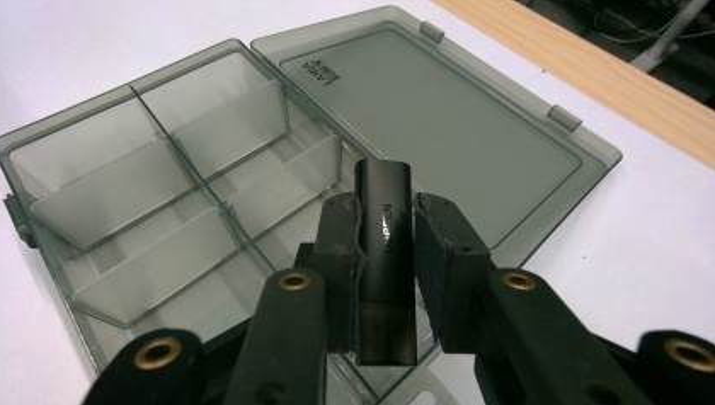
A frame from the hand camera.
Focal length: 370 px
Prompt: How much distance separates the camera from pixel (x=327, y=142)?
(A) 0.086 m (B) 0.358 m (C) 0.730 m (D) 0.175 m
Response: (D)

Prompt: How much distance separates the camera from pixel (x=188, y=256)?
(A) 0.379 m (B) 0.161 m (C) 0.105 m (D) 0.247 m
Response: (B)

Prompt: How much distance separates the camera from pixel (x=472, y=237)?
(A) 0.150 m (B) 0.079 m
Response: (B)

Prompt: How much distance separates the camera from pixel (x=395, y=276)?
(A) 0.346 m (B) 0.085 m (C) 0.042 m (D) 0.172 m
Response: (B)

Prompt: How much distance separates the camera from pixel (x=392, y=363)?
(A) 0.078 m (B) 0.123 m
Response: (A)

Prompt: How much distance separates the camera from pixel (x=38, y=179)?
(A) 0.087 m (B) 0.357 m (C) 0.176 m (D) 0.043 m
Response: (C)

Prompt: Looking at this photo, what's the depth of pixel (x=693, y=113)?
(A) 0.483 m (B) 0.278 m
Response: (B)

